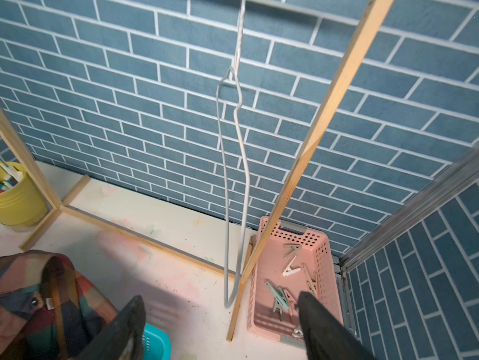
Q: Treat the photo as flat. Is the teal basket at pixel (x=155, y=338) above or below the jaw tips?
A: In the photo, the teal basket at pixel (x=155, y=338) is below the jaw tips.
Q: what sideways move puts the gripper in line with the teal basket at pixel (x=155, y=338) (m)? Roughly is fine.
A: Approximately 0.12 m left.
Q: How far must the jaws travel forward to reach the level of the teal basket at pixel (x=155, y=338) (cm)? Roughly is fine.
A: Close to 16 cm.
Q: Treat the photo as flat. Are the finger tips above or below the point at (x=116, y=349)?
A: In the photo, the finger tips are above the point at (x=116, y=349).
